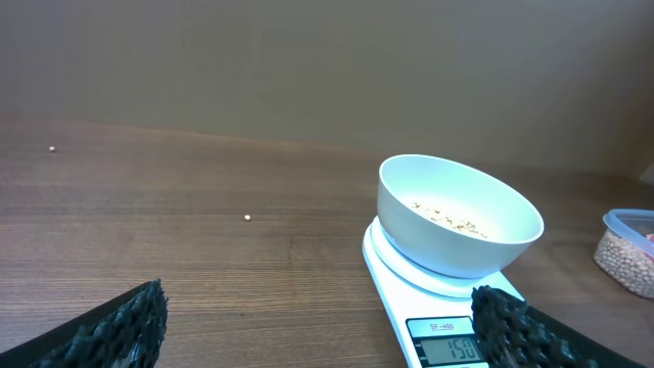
Question: The point at x=468, y=322 is less than 12 centimeters from camera, true? Reply YES or NO.
Answer: NO

Question: The point at x=534, y=18 is less than 30 centimeters from camera, true? Reply YES or NO.
Answer: NO

Question: The point at x=71, y=172 is less than 70 centimeters from camera, true? Reply YES or NO.
Answer: YES

Question: The point at x=318, y=43 is less than 31 centimeters from camera, true? Reply YES or NO.
Answer: NO

Question: The point at x=157, y=268 is less than 10 centimeters from camera, true? Reply YES or NO.
Answer: NO

Question: The point at x=114, y=156 is less than 30 centimeters from camera, true? Reply YES or NO.
Answer: NO

